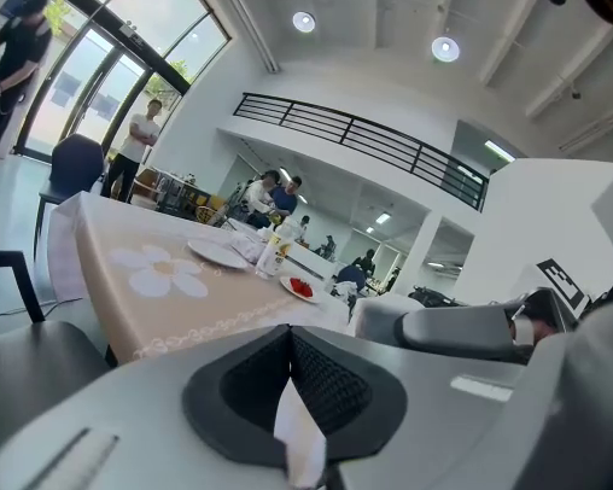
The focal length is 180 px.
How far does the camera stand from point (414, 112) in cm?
314.3

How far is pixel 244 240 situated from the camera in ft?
2.039

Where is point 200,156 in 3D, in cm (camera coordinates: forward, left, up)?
(379.9, 260.1, 220.7)

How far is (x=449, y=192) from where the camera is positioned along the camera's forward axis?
2995 mm

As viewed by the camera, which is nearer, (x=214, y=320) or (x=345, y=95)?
(x=214, y=320)

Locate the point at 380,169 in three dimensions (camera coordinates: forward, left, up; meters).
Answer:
(3.201, -1.427, 1.422)

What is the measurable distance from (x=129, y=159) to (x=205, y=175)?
2.900m

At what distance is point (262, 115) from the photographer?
150.69 inches

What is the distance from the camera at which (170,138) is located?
2.918 m

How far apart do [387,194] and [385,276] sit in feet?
8.235

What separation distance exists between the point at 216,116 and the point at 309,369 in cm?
525.5

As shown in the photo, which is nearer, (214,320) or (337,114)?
(214,320)

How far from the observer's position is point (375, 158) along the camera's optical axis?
3.232m

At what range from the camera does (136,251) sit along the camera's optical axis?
250mm

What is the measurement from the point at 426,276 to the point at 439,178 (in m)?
3.159

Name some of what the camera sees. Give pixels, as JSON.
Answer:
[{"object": "thin white scrap", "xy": [299, 432]}]

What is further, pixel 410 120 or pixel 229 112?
pixel 229 112

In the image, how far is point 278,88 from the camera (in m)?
3.810
